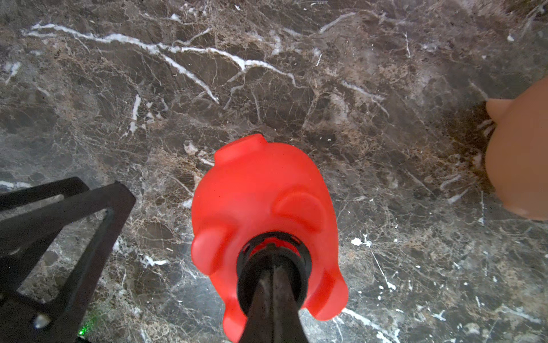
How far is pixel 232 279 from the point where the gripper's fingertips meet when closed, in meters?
0.032

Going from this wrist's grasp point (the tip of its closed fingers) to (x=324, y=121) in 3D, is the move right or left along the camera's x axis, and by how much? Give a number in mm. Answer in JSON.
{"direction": "right", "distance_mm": 54}

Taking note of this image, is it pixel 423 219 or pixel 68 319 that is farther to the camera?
pixel 423 219

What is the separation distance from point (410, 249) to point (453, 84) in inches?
6.60

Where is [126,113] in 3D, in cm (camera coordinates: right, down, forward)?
(-16.3, -5.9, 21.3)

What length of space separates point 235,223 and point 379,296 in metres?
0.193

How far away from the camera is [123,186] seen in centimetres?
12.2

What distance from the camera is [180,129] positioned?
0.211 metres

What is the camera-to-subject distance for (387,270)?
203 mm

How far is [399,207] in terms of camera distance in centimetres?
20.2

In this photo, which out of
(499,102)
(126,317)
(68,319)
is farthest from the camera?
(126,317)

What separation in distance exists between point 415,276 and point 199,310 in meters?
0.234

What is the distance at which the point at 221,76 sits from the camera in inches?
8.23

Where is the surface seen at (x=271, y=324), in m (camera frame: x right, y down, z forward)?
(0.000, 0.048, 0.064)

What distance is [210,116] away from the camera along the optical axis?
0.687 feet

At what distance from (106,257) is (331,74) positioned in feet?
0.767

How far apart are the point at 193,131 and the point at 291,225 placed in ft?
0.520

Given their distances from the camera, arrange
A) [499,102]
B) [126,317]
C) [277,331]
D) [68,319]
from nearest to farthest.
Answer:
[277,331] → [68,319] → [499,102] → [126,317]

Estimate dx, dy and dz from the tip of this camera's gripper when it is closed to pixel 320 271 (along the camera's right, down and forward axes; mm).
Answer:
(28, 5, 19)

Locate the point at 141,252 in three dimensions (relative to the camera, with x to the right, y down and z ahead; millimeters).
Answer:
(-146, 85, 213)

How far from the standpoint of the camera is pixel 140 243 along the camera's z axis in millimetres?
213

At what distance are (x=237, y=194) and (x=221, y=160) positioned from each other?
30 mm

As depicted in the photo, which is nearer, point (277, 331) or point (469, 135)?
point (277, 331)

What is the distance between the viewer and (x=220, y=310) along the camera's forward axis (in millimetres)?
209

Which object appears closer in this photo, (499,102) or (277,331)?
(277,331)

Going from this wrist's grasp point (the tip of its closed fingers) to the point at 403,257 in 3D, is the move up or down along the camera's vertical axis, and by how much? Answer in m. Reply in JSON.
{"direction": "down", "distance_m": 0.035}

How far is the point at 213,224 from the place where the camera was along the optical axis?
10.2 centimetres
